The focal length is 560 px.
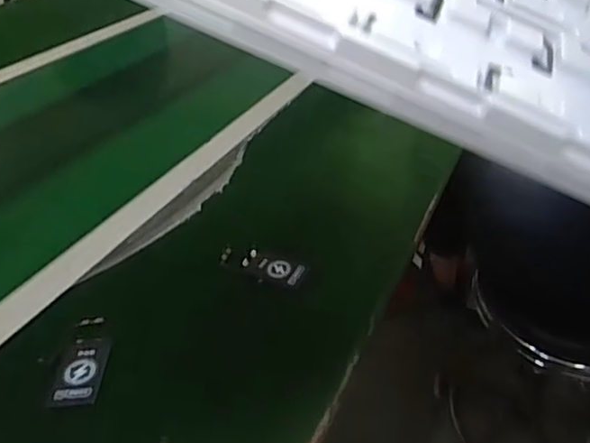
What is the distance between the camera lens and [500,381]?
3.706 feet

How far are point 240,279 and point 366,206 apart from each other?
0.631 feet

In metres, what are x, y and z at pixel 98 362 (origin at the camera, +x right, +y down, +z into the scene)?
(-0.165, 0.118, 0.524)

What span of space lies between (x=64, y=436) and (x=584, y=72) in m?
0.451

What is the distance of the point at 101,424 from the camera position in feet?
1.576

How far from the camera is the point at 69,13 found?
3.927 feet

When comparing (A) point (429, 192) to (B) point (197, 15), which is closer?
(B) point (197, 15)

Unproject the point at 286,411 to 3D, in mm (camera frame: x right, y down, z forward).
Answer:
(-3, 150, 472)

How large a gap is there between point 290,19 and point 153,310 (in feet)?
1.353

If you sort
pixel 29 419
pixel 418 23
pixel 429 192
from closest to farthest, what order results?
pixel 418 23
pixel 29 419
pixel 429 192

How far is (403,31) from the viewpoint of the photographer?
228mm

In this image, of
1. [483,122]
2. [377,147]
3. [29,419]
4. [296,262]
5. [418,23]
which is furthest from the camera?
[377,147]

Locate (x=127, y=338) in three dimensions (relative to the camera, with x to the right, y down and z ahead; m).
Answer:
(-0.146, 0.102, 0.540)

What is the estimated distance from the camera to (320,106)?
846 mm

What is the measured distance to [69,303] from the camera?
1.916ft

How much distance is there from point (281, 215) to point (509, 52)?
45.6 cm

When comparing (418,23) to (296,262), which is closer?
(418,23)

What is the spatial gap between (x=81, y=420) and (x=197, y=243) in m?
0.209

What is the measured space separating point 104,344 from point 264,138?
0.372m

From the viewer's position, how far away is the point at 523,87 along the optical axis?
0.227 metres

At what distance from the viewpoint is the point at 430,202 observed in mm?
689

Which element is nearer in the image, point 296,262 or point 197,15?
point 197,15

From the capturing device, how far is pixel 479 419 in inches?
44.71
